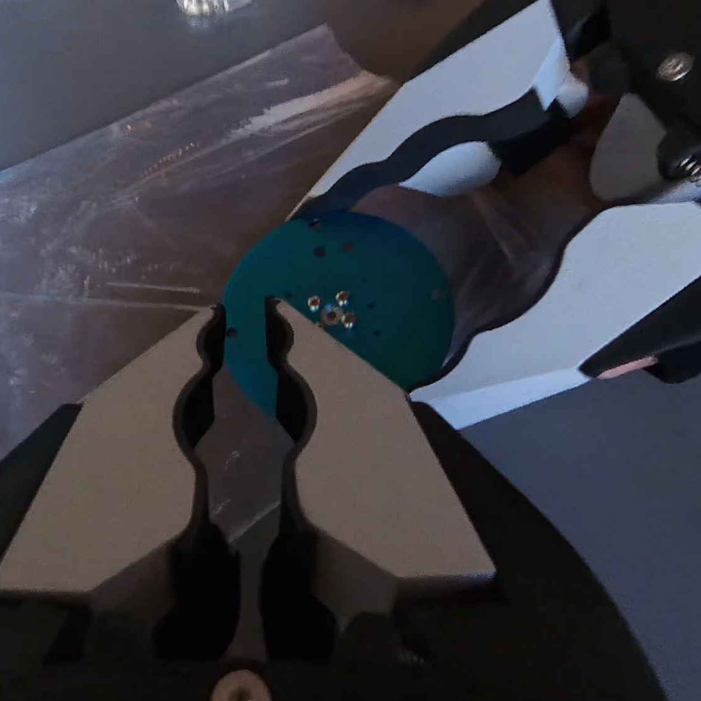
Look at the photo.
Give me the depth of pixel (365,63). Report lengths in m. Approximately 0.25 meters.
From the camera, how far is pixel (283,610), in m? Approximately 0.15 meters.
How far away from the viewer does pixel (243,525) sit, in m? Approximately 0.15 meters.
